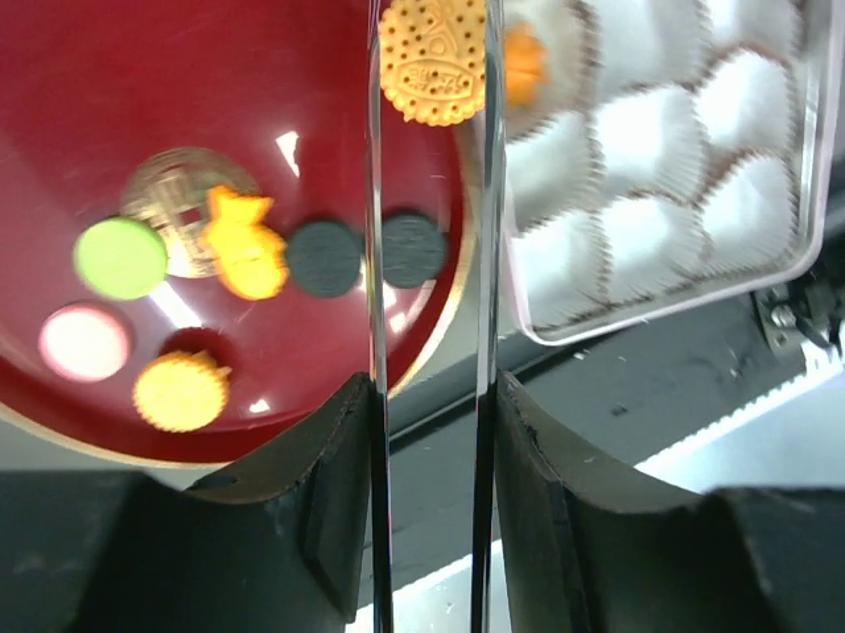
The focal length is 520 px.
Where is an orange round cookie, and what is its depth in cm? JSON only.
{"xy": [181, 391], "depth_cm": 29.1}
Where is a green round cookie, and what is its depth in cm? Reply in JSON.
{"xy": [119, 257], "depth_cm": 27.5}
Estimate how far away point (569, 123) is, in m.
0.275
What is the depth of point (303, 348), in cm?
32.3
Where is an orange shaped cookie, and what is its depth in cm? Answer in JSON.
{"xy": [244, 244], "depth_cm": 27.7}
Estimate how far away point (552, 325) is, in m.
0.308
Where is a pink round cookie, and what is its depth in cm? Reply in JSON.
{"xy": [83, 340], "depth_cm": 29.1}
